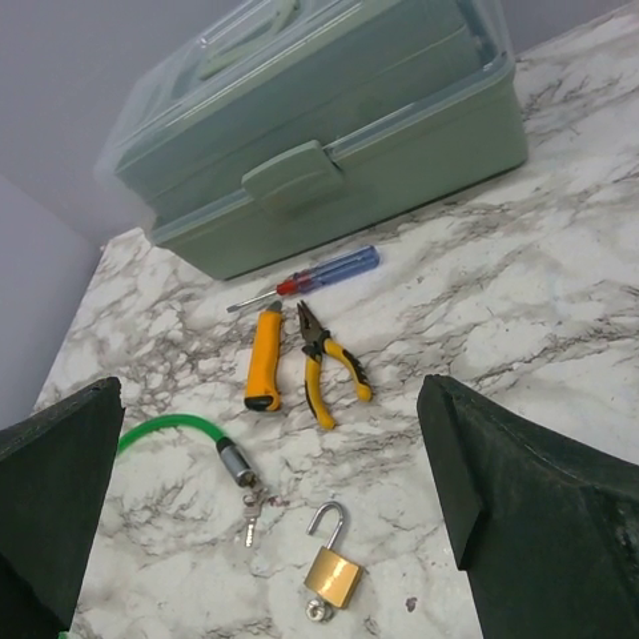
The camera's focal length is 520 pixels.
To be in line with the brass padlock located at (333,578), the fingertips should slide 1.4 inches to the right.
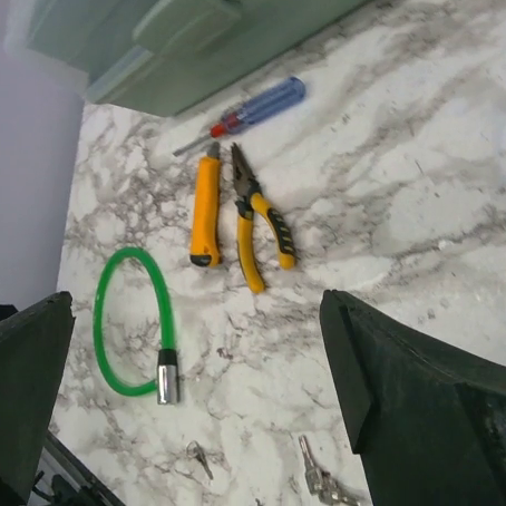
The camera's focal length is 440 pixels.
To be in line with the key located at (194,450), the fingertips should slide 0.6 inches to the left.
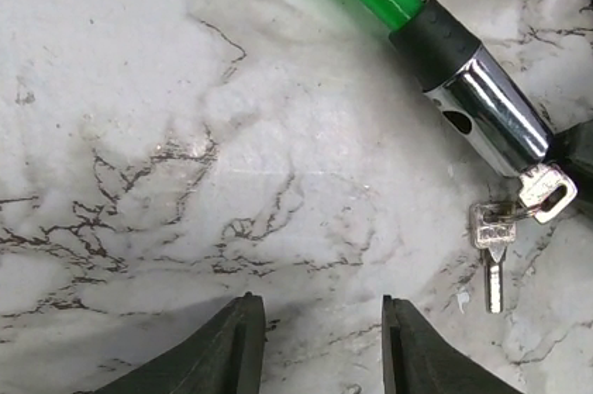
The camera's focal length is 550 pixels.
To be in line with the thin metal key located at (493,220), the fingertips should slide 2.3 inches to the right.
